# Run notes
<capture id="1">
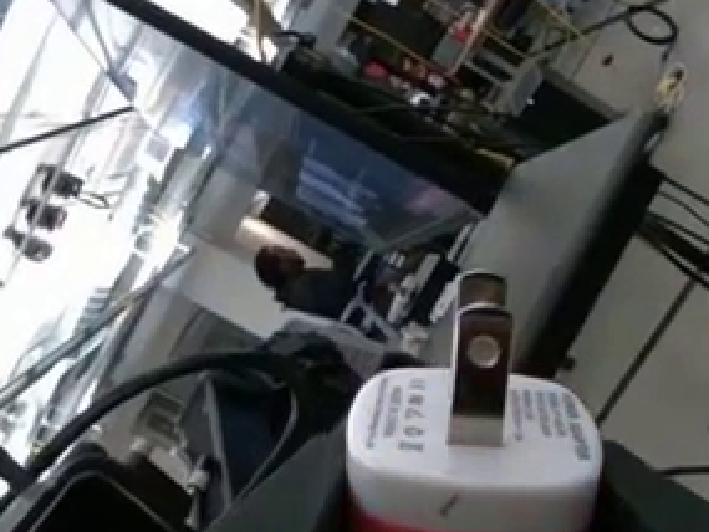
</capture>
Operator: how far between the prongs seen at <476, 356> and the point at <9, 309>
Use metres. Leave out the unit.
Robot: 4.93
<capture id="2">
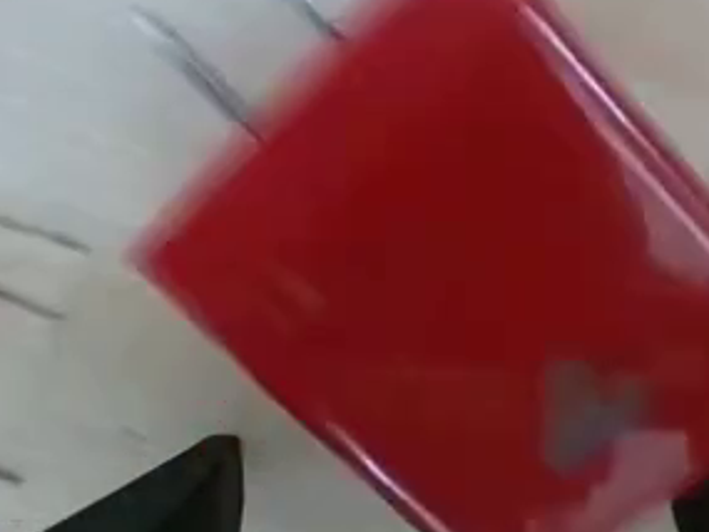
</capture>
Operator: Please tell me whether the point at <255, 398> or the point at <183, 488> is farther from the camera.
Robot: point at <255, 398>
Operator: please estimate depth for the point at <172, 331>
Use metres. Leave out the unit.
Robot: 0.11
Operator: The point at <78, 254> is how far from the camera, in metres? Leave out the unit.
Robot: 0.11
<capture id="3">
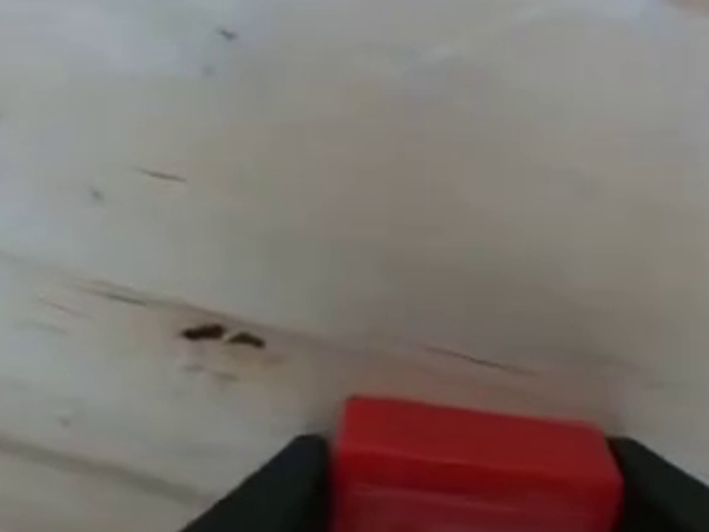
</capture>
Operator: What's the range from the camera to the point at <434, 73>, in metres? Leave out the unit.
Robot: 0.09
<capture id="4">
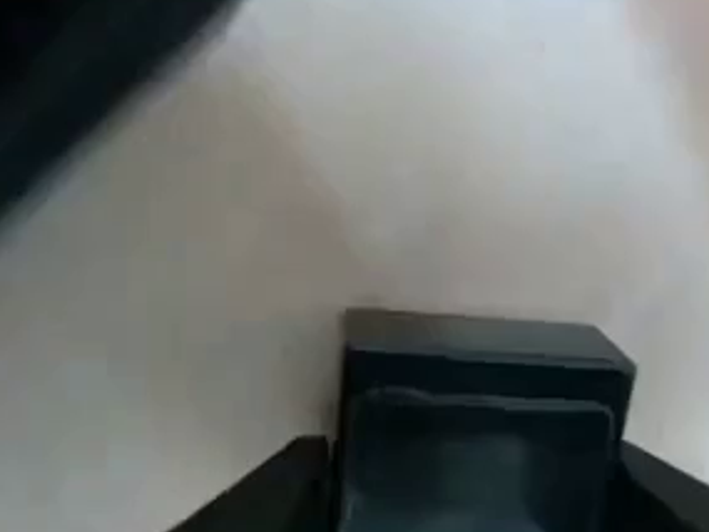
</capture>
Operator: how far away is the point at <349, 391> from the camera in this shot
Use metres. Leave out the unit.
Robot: 0.09
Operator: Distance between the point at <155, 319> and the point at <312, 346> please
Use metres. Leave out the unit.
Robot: 0.02
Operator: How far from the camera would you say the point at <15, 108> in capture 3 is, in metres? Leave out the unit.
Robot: 0.09
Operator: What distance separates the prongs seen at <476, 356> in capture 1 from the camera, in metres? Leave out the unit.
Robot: 0.09
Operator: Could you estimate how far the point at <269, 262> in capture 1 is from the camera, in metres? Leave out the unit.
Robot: 4.47
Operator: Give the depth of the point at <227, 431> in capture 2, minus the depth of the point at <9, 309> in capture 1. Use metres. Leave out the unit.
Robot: -4.49
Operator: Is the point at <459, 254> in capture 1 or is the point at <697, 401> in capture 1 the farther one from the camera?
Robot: point at <697, 401> in capture 1
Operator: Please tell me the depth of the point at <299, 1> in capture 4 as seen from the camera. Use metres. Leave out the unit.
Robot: 0.10
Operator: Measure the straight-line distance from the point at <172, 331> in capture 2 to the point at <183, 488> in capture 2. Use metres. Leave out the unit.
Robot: 0.03
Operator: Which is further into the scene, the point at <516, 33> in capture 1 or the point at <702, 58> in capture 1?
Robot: point at <516, 33> in capture 1
